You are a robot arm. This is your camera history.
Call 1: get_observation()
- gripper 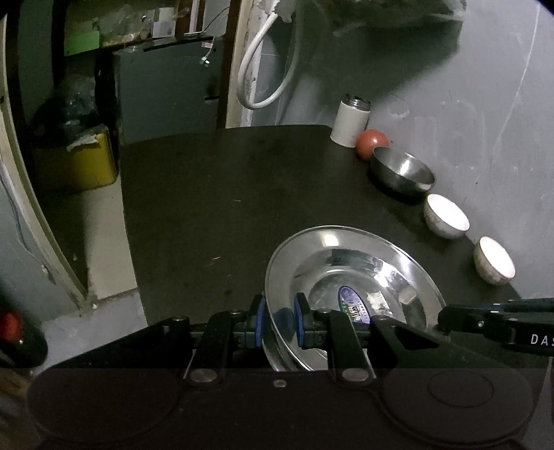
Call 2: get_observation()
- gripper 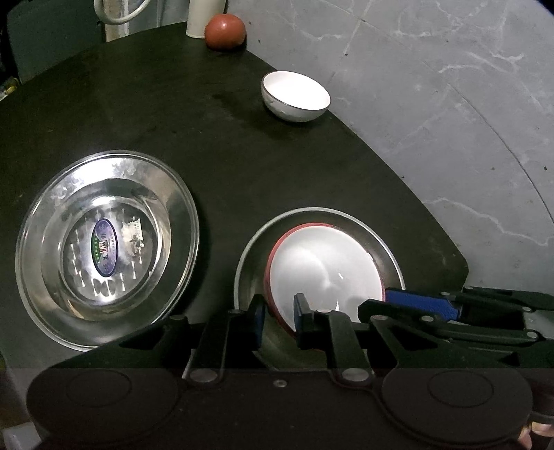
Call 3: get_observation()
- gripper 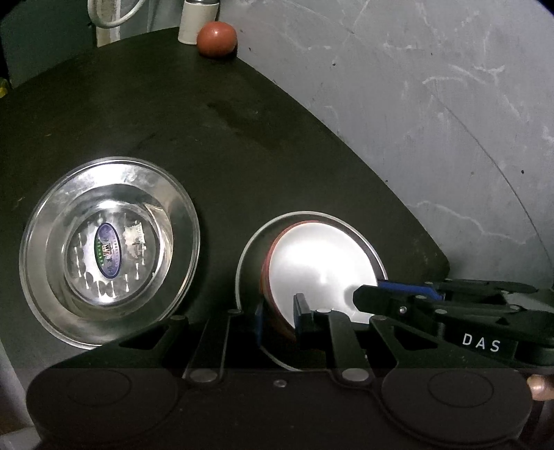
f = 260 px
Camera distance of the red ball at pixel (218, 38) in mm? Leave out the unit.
323
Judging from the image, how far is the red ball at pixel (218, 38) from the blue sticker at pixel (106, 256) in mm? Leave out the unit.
370
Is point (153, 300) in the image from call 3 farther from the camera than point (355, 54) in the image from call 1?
no
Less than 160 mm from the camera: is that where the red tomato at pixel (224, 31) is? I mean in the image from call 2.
no
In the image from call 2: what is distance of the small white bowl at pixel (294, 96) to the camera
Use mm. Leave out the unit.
304
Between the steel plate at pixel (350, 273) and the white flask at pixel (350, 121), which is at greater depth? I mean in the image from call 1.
white flask
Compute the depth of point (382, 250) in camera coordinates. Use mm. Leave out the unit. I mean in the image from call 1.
216
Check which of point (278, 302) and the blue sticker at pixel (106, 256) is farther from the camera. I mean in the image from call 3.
blue sticker at pixel (106, 256)
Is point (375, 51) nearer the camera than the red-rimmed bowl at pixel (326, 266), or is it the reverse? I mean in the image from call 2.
red-rimmed bowl at pixel (326, 266)
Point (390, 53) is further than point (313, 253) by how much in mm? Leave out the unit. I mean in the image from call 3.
47
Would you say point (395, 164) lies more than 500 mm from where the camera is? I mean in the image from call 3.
no
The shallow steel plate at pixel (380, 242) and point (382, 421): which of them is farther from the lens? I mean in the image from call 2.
shallow steel plate at pixel (380, 242)
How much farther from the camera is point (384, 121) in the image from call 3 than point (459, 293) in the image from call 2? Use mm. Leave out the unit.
151
